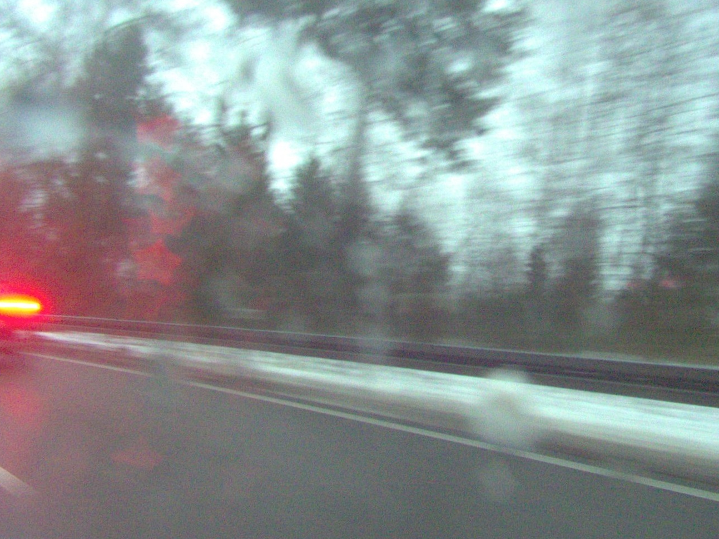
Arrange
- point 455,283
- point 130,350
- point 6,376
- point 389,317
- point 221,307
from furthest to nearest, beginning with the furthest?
1. point 221,307
2. point 130,350
3. point 389,317
4. point 455,283
5. point 6,376

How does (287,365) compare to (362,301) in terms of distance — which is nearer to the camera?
(287,365)

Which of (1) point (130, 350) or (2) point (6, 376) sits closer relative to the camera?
(2) point (6, 376)

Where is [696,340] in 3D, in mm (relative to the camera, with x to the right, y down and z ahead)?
(4810, 987, 7496)

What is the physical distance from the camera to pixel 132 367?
10239 millimetres

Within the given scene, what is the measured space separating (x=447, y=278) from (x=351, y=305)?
2209mm

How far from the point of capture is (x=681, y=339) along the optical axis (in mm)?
7535

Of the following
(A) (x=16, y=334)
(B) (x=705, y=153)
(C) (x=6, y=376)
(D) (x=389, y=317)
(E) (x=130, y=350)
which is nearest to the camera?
(B) (x=705, y=153)

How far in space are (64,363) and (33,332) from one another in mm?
606

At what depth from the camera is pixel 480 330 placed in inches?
401

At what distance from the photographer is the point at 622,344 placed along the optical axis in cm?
792

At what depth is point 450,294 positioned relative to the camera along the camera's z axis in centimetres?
1118

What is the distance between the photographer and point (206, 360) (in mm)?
10376

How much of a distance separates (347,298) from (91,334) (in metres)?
5.31

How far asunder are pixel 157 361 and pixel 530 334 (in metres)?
6.63

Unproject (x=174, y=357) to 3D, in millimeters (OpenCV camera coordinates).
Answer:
(-3765, 1749, 11771)

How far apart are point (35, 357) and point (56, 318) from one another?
0.65 metres

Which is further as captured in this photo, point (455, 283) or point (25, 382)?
point (455, 283)

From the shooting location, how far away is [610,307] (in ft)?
27.8

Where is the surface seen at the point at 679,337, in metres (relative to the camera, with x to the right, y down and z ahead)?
(4.53, 0.93, 7.46)

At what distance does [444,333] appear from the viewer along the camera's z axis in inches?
404

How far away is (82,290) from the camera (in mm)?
22596

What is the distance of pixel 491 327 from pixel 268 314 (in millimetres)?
6268
